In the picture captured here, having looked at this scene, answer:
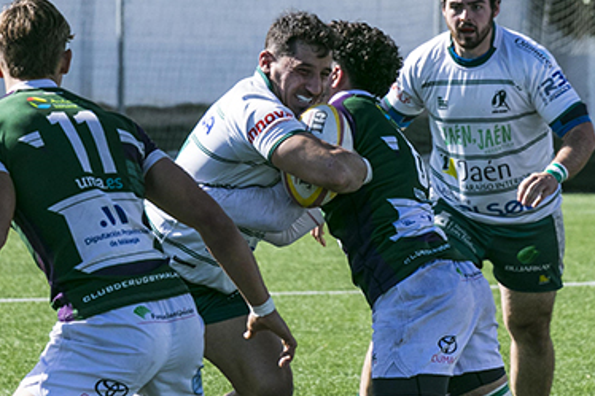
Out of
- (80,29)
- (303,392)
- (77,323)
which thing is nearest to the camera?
(77,323)

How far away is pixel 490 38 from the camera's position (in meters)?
12.3

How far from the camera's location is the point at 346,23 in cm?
942

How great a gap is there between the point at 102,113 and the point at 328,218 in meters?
1.56

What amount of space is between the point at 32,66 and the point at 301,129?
123cm

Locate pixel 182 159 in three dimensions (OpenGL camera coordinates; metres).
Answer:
(-0.43, 0.14, -9.53)

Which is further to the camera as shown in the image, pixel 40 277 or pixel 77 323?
pixel 40 277

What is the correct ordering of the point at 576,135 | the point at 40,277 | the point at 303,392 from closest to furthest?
the point at 576,135 < the point at 303,392 < the point at 40,277

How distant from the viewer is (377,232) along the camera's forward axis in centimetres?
849

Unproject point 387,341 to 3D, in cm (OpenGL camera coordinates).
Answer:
(29, -47, -829)

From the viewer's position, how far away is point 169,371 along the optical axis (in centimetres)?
727

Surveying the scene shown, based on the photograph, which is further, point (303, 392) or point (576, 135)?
point (303, 392)

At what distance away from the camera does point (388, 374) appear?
26.9 feet

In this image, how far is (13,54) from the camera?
728cm

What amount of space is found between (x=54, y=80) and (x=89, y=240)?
655 mm

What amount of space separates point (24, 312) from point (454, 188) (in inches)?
256

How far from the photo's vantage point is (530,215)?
479 inches

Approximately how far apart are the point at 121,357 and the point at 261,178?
8.06 ft

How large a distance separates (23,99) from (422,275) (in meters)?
1.80

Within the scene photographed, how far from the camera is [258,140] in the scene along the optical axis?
8.36 metres

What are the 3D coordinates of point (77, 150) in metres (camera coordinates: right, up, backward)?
(-0.61, 0.13, -7.03)

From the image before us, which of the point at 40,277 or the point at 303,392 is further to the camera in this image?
the point at 40,277

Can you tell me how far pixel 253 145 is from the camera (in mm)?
8430
